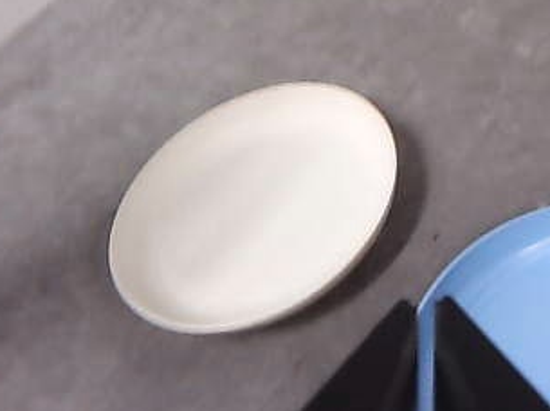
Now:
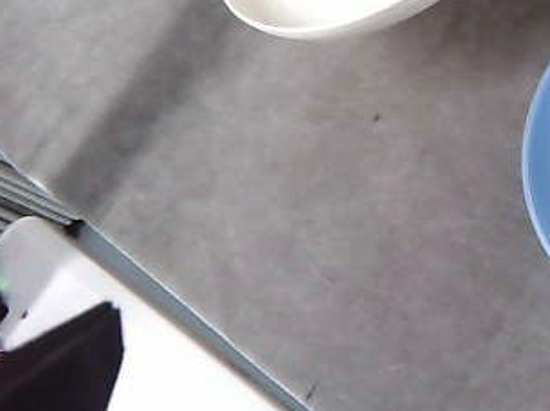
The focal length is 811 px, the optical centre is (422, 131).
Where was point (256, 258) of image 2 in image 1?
out of view
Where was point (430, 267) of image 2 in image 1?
out of view
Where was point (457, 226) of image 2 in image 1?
out of view
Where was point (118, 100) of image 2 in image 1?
out of view
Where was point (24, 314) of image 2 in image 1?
out of view
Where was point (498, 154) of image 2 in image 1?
hidden
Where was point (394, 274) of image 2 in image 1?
out of view
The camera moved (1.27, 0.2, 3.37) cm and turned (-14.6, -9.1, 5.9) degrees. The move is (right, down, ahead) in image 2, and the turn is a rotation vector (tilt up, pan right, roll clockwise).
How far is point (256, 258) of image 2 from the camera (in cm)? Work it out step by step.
In image 1: out of view, so can't triangulate
Depth ≈ 47.6 cm
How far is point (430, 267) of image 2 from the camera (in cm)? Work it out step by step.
In image 1: out of view, so can't triangulate
Depth ≈ 42.0 cm
